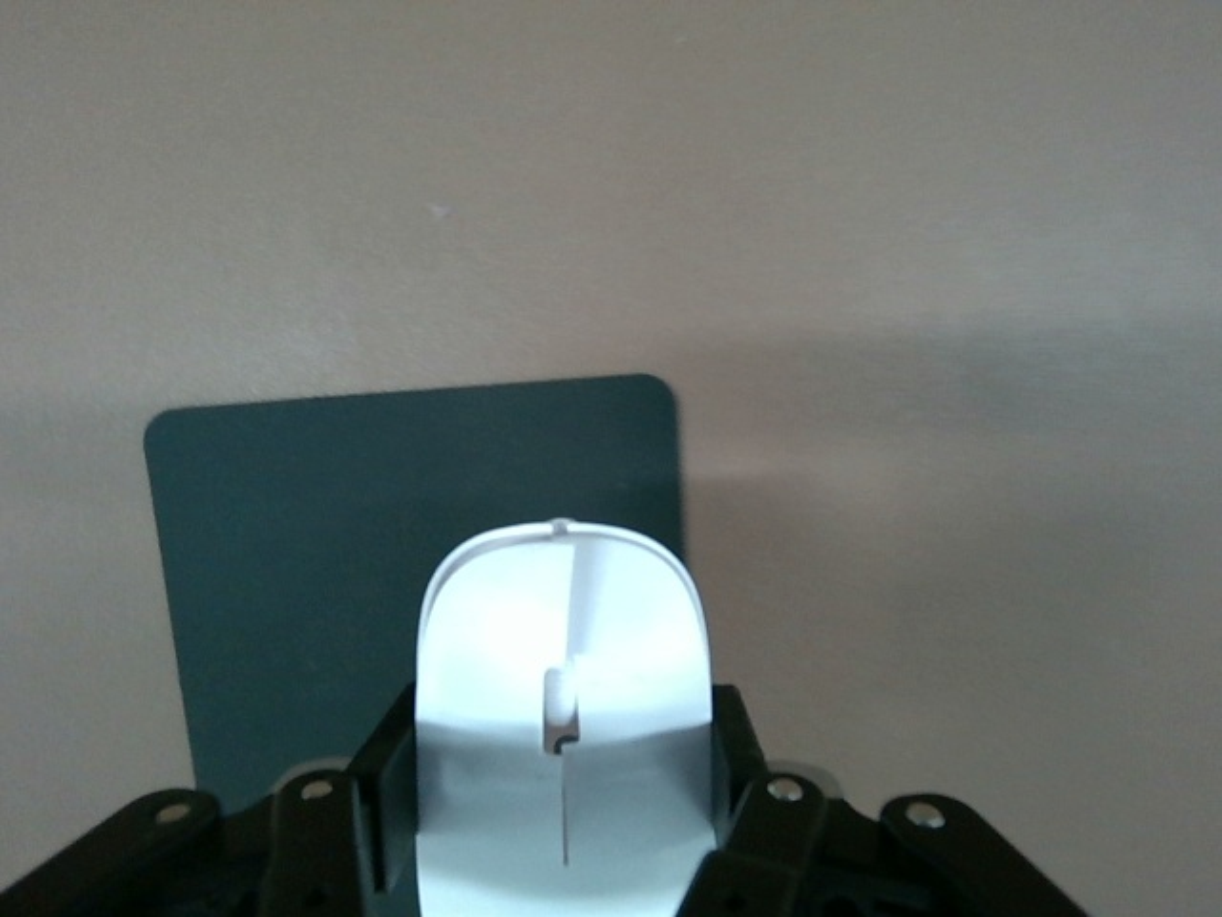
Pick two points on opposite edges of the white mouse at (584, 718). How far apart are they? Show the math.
Physical size ~ 5.3 cm
Endpoints: (417, 718), (709, 718)
Size in the image = 709 - 417 = 292 px
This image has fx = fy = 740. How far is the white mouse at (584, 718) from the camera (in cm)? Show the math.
Depth = focal length * physical size / size in the image = 740 * 5.3 / 292 = 13.4 cm
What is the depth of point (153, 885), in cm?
9.5
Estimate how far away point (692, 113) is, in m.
0.21
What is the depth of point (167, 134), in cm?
21.6
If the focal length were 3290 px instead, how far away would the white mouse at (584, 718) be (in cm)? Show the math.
Depth = focal length * physical size / size in the image = 3290 * 5.3 / 292 = 59.7 cm
